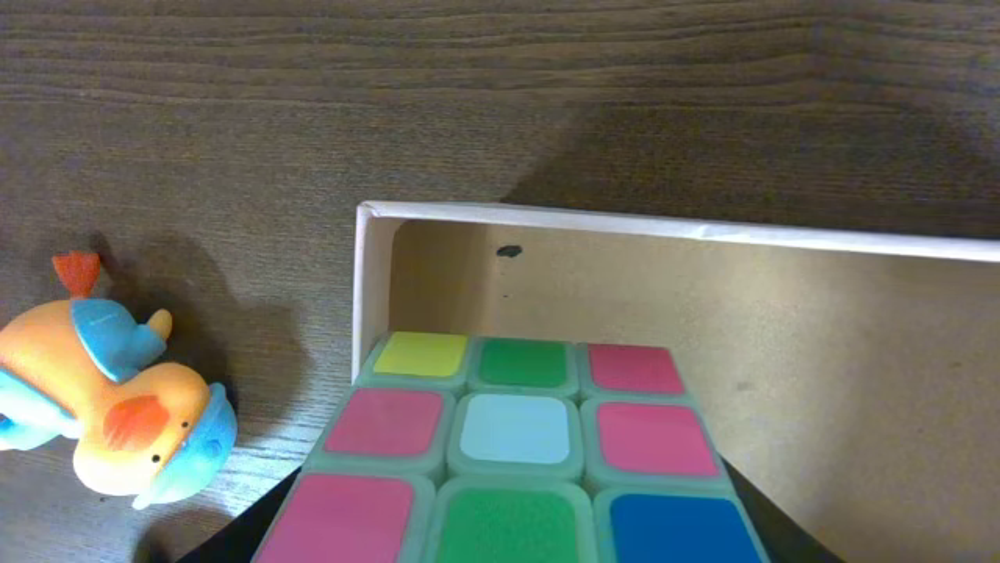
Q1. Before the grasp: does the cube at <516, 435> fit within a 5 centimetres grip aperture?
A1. yes

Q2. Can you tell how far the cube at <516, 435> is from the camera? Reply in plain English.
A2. The cube at <516, 435> sits about 7.4 centimetres away.

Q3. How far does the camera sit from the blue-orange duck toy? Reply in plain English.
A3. It's 19.2 centimetres away.

